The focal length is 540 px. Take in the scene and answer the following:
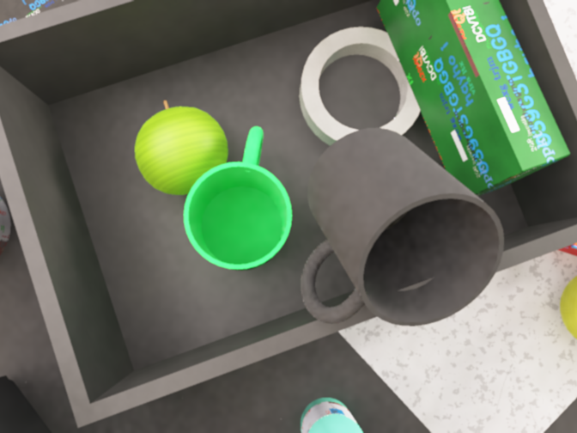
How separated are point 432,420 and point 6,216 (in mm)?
393

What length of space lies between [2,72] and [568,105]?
39.2 cm

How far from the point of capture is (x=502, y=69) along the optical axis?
0.374m

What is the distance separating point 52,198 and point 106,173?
0.244 ft

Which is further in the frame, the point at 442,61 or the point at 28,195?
the point at 442,61

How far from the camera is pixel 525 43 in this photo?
1.286 feet

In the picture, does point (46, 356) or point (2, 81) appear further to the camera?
point (46, 356)

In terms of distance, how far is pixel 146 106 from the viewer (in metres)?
0.470

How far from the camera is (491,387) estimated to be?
0.463 meters

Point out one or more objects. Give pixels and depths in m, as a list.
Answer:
- mug [411, 245]: 0.381 m

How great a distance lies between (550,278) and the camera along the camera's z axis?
0.476 meters

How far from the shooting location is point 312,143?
475mm

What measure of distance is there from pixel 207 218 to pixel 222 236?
0.020 m

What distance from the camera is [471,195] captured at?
0.288 meters

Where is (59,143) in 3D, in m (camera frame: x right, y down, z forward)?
(-0.195, -0.062, 0.460)

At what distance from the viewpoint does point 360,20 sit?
0.489 m

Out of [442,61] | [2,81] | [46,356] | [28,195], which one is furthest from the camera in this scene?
[46,356]

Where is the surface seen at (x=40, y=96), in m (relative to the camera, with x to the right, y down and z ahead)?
(-0.205, -0.099, 0.445)
